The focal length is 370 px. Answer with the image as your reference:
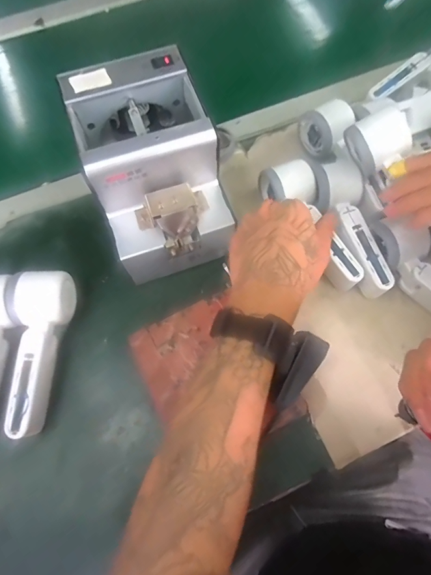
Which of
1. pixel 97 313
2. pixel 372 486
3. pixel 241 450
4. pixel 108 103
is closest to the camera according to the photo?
pixel 241 450

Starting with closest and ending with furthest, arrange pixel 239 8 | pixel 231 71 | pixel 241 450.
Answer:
pixel 241 450
pixel 239 8
pixel 231 71

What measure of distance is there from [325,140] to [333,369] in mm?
275

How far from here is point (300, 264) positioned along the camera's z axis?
1.049 feet

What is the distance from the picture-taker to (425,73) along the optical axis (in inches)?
19.59

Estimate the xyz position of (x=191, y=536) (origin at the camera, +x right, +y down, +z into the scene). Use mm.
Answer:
(-15, 153, 226)

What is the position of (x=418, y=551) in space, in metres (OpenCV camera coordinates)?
(0.224, 0.290, 0.404)

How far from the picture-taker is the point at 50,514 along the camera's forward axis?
0.36 m

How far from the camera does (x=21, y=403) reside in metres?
0.35

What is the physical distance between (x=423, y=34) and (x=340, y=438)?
0.96 meters

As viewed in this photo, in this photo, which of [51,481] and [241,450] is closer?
[241,450]

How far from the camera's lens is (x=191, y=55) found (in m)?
1.73

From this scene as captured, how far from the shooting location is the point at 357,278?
0.39 meters

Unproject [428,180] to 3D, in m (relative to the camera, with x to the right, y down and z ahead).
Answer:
(0.189, -0.095, 0.326)

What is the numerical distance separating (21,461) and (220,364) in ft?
0.80

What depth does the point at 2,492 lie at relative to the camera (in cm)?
36.2

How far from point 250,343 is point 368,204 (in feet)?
0.81

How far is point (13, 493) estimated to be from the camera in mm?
363

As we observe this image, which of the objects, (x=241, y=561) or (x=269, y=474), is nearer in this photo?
(x=269, y=474)

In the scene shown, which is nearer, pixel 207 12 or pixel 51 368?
pixel 51 368

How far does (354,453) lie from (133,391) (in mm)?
232

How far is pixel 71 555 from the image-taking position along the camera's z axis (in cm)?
35.7

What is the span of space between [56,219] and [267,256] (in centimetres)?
28.5
